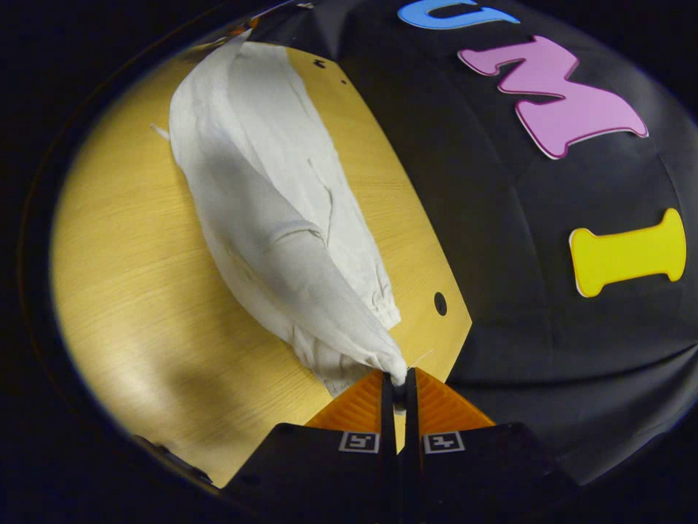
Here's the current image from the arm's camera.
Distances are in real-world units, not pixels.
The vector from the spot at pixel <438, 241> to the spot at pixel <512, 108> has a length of three hundred ninety-three millimetres.
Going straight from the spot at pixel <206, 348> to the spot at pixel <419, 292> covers three hundred forty-six millimetres.
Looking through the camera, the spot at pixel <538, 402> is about three hundred twenty millimetres away.
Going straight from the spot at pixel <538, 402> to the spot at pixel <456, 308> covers three hundred seventy-three millimetres.
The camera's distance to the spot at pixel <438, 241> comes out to five hundred twenty-six millimetres.
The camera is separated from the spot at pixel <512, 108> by two hundred fifty-nine millimetres.
